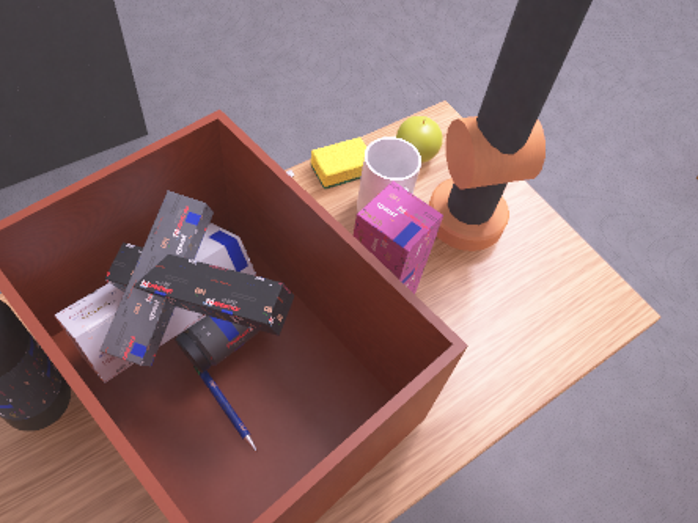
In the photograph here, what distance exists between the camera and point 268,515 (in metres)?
0.50

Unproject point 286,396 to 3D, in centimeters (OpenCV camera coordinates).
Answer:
(-7.8, 17.0, 77.9)

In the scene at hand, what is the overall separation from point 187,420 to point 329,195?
1.305 ft

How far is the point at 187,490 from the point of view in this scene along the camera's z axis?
2.324ft

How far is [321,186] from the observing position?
0.97 metres

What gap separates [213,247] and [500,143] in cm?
37.7

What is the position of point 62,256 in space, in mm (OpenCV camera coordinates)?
(-322, -6, 707)

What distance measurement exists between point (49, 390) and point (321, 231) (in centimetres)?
34.9

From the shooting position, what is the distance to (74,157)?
1.73 meters

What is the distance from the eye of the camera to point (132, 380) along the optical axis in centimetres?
77.3

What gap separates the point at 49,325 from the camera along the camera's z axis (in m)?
0.78

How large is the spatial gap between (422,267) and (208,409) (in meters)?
0.32

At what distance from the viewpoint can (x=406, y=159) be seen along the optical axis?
90.9 centimetres

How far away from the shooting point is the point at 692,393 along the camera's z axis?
5.023ft

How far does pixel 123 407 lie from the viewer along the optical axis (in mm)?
754

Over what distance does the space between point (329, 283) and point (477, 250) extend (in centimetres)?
28.5

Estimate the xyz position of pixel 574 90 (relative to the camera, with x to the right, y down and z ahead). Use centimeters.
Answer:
(78.1, -59.4, 212.0)
